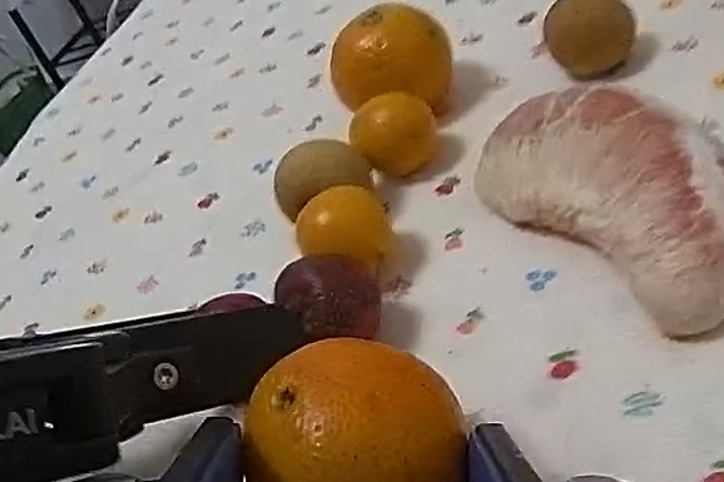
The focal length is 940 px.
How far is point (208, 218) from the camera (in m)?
0.298
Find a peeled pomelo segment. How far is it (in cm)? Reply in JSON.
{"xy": [633, 205], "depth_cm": 19.9}
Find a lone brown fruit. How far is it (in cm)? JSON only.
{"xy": [589, 33], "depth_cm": 26.0}
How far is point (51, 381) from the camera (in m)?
0.127
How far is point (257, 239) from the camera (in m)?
0.277
